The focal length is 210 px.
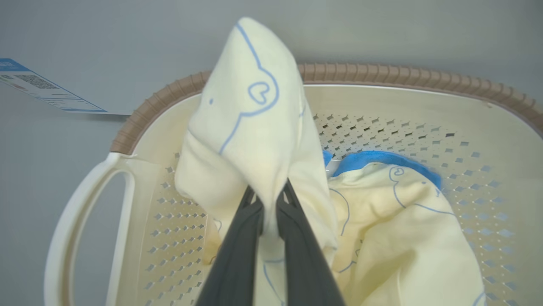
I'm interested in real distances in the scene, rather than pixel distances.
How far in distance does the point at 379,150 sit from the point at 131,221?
22.4 centimetres

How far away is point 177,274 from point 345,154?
0.206 meters

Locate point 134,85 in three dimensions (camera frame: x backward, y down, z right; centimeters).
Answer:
(-18.6, -5.7, -12.4)

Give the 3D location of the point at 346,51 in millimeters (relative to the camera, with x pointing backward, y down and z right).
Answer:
(-120, -56, 44)

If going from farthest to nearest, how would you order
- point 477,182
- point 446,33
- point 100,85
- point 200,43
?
point 100,85, point 477,182, point 200,43, point 446,33

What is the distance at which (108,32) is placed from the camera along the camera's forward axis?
12.2 centimetres

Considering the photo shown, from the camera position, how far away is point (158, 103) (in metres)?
0.140

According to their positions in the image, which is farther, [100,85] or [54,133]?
[54,133]

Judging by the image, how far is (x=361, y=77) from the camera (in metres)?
0.136

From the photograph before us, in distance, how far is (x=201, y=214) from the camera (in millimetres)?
214

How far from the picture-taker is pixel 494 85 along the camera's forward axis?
4.92 inches

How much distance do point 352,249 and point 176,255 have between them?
163mm

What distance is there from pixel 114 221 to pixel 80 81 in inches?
6.61

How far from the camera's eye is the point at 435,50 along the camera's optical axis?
0.111m

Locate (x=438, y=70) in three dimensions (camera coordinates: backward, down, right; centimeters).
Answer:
(-12.6, -4.8, 10.5)

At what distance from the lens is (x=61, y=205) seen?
9.99 inches

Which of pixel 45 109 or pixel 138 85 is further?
pixel 45 109

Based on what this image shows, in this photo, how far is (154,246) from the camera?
17.4 cm

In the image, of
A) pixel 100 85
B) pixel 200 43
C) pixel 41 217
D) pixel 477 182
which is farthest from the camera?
pixel 41 217

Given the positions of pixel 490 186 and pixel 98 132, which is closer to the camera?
pixel 490 186

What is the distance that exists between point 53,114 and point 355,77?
392mm

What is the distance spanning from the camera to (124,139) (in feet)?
0.442

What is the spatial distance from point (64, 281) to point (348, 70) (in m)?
0.204
